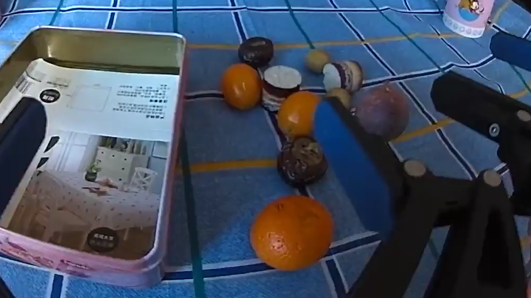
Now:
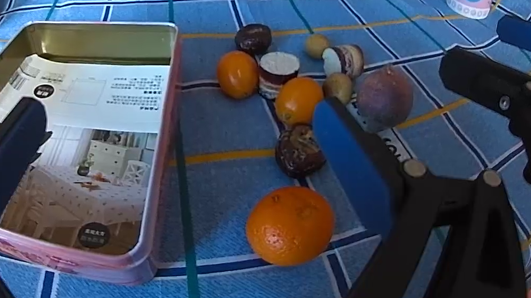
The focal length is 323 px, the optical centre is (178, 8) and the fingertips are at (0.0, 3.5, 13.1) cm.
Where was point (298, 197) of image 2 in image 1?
[300, 205]
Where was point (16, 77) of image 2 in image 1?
[21, 80]
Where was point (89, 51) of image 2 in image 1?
[96, 58]
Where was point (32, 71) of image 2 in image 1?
[38, 75]
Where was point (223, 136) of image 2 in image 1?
[227, 145]
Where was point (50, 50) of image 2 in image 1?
[56, 55]
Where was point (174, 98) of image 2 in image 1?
[182, 107]
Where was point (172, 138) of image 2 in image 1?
[178, 147]
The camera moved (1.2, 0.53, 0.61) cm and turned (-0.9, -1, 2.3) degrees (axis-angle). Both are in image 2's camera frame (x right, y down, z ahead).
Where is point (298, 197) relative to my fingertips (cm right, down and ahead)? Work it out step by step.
Same point in image 1: (300, 205)
Lens distortion: too large to triangulate
Depth ~ 13.6 cm
Right of the camera ~ 6.2 cm
Down from the camera ~ 9.7 cm
Offset = (right, down, depth) - fingertips = (6.2, 9.7, 13.6) - (0.0, 3.5, 13.1) = (6.2, 6.2, 0.5) cm
Between the fingers? no
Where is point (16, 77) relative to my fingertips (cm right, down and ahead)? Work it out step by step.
Same point in image 1: (21, 80)
Lens distortion: too large to triangulate
Depth ~ 26.4 cm
Right of the camera ~ -14.8 cm
Down from the camera ~ 6.3 cm
Offset = (right, down, depth) - fingertips = (-14.8, 6.3, 26.4) - (0.0, 3.5, 13.1) = (-14.8, 2.8, 13.3) cm
Between the fingers? no
